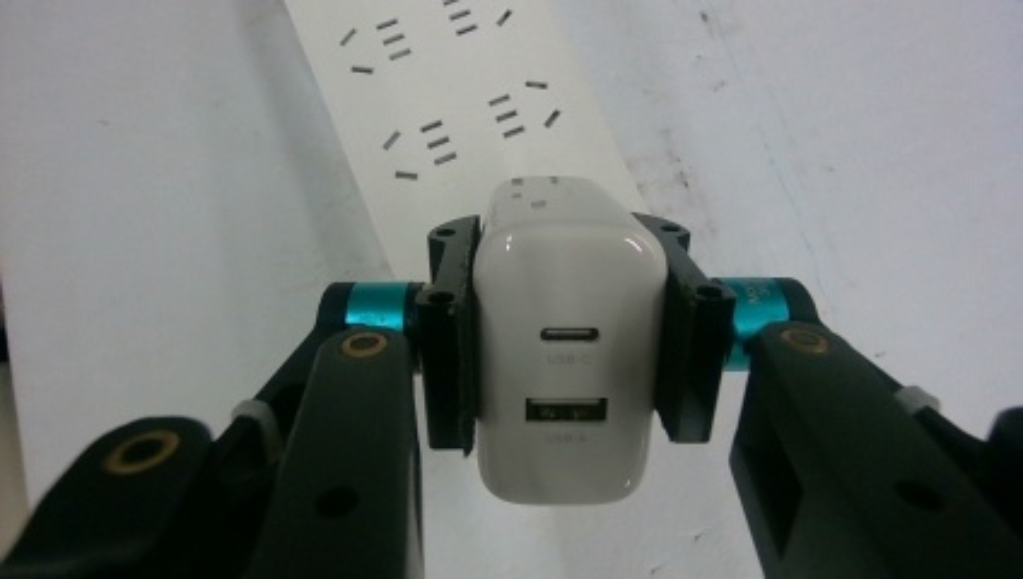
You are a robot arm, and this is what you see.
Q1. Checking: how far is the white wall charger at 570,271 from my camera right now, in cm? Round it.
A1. Depth: 8 cm.

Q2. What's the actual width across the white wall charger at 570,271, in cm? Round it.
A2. Something like 3 cm.

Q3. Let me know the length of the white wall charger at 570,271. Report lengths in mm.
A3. Best guess, 62 mm.

